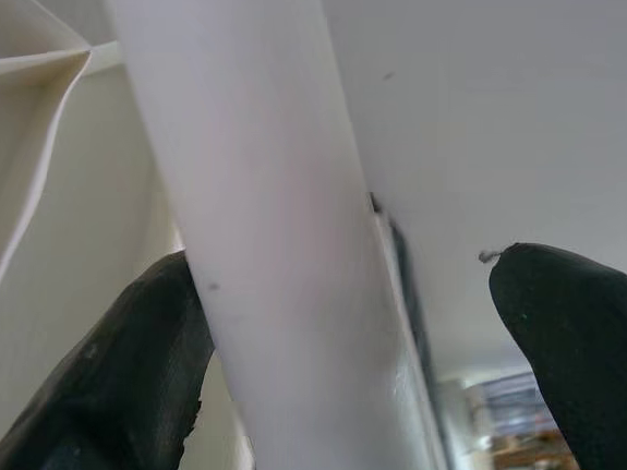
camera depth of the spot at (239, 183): 7.2 cm
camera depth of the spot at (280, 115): 7.1 cm
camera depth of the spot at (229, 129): 7.1 cm
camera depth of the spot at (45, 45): 21.4 cm
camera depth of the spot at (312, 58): 7.3 cm
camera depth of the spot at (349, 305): 7.4 cm
